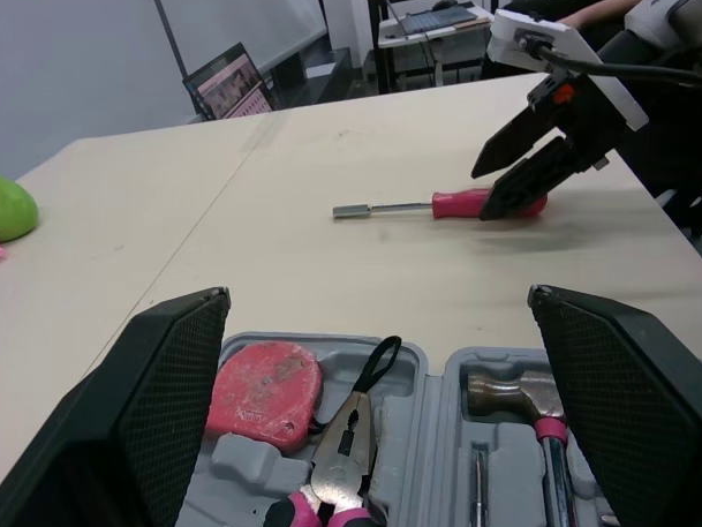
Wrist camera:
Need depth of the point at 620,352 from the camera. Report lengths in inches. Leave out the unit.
2.7

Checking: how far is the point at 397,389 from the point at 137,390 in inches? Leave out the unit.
7.1

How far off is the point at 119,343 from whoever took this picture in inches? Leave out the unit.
2.7

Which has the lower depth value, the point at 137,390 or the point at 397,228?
point at 137,390

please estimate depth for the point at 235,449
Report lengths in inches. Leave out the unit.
8.2

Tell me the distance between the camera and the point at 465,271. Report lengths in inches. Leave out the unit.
11.6

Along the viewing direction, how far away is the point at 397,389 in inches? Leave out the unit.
9.0

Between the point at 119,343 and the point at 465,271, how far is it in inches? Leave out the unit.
9.9

